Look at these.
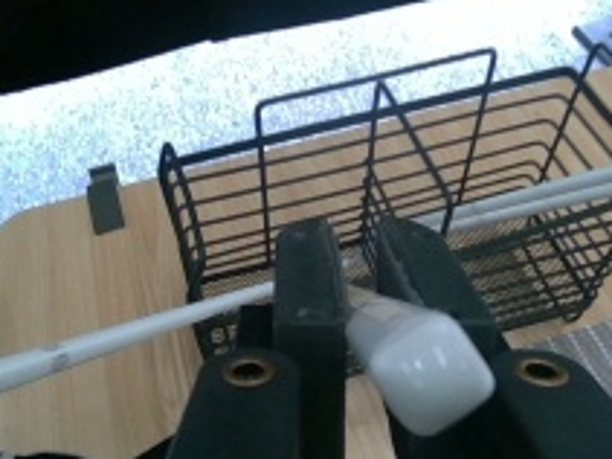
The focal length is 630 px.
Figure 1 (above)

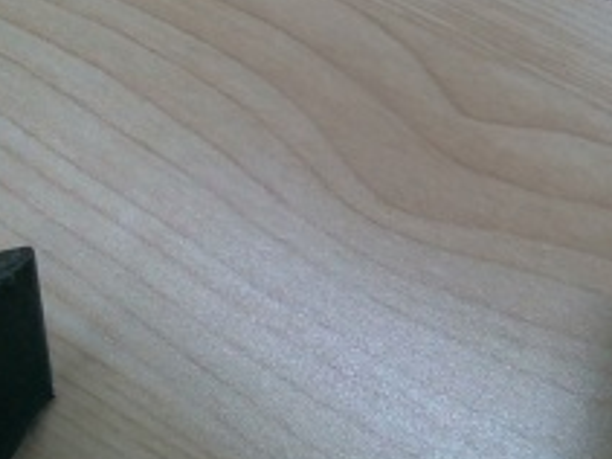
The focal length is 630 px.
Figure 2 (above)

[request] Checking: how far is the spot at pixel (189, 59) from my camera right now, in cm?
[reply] That's 12.5 centimetres.
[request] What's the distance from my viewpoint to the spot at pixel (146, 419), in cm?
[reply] Maybe 9.3 centimetres.
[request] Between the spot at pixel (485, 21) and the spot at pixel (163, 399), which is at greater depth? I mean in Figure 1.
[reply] The spot at pixel (485, 21) is more distant.
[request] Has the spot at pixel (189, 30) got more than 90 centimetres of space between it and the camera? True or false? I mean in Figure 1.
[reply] True
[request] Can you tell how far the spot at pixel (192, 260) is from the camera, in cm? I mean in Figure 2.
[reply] About 10.5 centimetres.
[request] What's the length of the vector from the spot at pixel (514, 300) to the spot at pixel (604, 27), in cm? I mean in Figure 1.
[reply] ~140.8 centimetres
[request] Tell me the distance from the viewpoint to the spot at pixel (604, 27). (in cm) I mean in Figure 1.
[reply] 153.0 centimetres from the camera.
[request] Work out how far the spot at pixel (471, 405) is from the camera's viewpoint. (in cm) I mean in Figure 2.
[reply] Approximately 9.5 centimetres.
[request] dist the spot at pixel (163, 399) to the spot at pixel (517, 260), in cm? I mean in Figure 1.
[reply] roughly 22.6 centimetres
